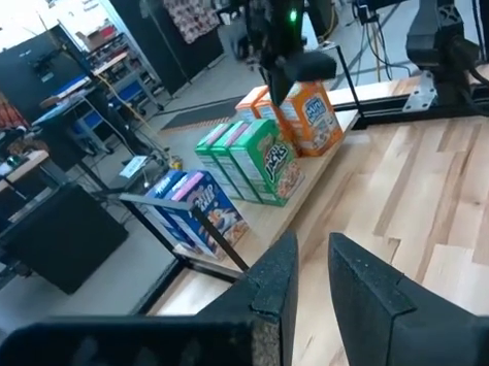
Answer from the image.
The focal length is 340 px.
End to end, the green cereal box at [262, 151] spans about 0.127 meters.
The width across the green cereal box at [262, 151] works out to 0.088 meters.
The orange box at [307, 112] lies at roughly 0.558 meters from the camera.
